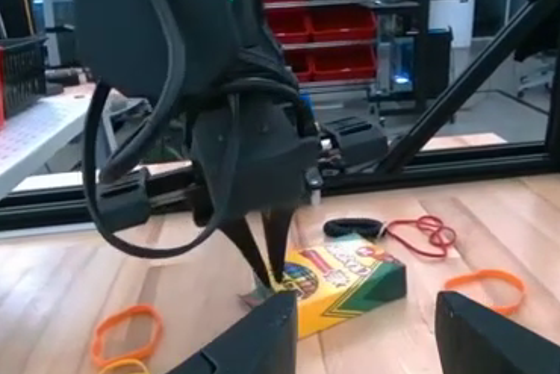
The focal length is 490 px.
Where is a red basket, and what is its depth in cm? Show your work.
Position in the image: (342, 62)
Opposite edges: (310, 65), (374, 62)
Size in the image = √((374 − 310)² + (65 − 62)²) = 64 px
Physical size ≈ 47.7 cm
Depth = focal length × physical size / size in the image = 490 × 47.7 / 64 = 365.2 cm
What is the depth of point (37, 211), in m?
0.527
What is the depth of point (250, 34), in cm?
24.8
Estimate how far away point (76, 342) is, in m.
0.352
